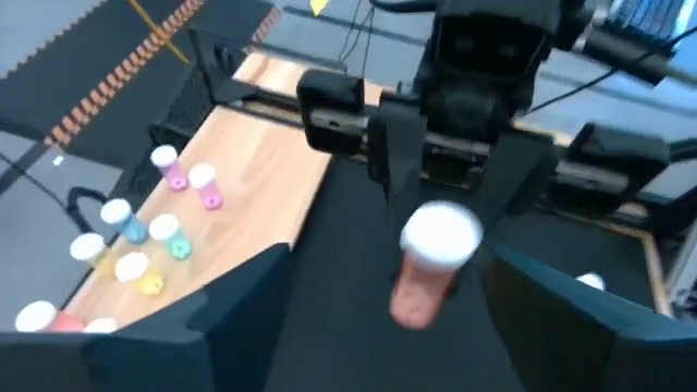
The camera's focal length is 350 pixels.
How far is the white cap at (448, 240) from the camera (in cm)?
13.2
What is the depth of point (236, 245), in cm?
42.1
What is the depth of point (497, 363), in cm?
42.1
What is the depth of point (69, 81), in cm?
174.6
